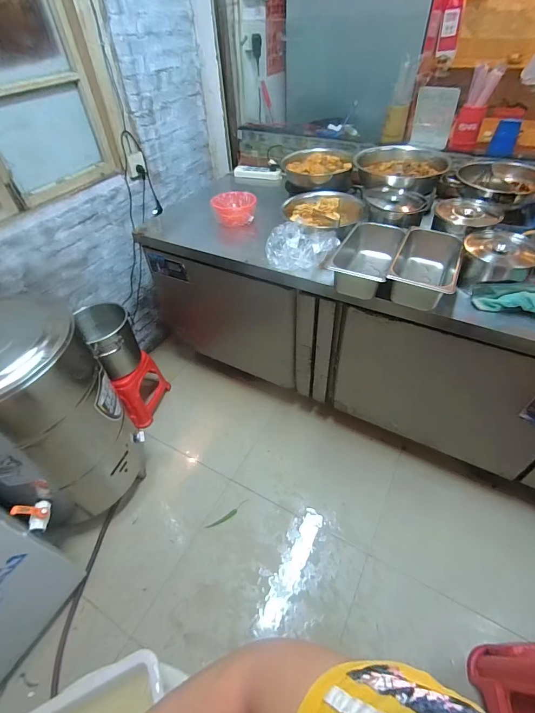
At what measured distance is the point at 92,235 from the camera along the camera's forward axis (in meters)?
1.44

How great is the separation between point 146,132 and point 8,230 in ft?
2.48

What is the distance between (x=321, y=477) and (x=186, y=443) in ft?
2.06

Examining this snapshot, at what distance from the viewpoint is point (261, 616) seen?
1.17 metres

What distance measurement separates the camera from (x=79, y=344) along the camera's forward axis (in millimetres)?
997

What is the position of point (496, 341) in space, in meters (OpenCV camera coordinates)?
(0.670, -0.045, 1.007)

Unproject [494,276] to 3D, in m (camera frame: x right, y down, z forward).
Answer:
(0.641, -0.226, 0.971)

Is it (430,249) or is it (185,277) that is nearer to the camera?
(430,249)

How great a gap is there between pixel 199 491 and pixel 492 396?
3.764 ft

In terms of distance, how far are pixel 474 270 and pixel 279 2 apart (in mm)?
1798

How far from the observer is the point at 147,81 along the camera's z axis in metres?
1.48

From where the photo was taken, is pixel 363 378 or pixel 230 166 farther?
pixel 230 166

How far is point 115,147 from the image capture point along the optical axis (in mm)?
1479

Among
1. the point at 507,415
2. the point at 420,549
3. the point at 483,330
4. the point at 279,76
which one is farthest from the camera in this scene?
the point at 279,76

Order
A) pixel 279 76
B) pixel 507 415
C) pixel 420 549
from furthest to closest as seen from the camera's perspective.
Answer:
pixel 279 76
pixel 420 549
pixel 507 415

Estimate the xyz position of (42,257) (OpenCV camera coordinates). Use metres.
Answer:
(-0.845, -0.373, 1.296)

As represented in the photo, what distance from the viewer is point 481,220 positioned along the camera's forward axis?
1.09 m

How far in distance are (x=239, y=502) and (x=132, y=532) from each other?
418mm

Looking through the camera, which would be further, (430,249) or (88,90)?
(88,90)

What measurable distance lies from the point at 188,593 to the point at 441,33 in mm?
2774

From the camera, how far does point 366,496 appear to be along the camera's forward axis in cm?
137.6

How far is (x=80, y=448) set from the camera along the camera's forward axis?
3.623 feet

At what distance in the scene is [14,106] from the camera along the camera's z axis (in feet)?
3.90
